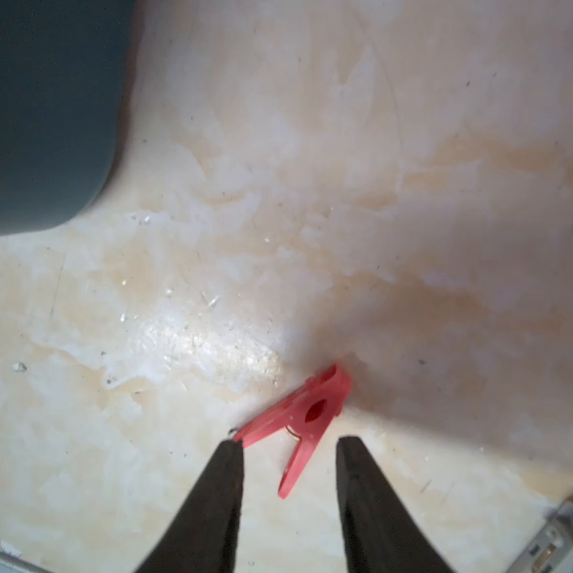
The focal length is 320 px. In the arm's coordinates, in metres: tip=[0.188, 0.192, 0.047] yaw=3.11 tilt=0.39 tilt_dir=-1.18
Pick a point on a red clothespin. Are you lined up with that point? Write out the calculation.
Red clothespin: pixel (306, 410)
Going straight down, the gripper lands at: (309, 414)
Error right in the picture ≈ -0.001 m
Error up in the picture ≈ 0.001 m
Picture right, in the arm's axes = (cos(yaw), sin(yaw)) = (cos(3.11), sin(3.11)) = (-1.000, 0.032)
Picture up, in the arm's axes = (-sin(yaw), cos(yaw)) = (-0.032, -1.000)
Move = error right × picture right + error up × picture up = -0.001 × (-1.000, 0.032) + 0.001 × (-0.032, -1.000) = (0.001, -0.001) m
New position = tip + move = (0.188, 0.192) + (0.001, -0.001) = (0.189, 0.191) m
Length of the move = √(0.001² + (-0.001)²) = 0.001 m
Lined up (within 0.02 m)? 0.001 < 0.02, so yes
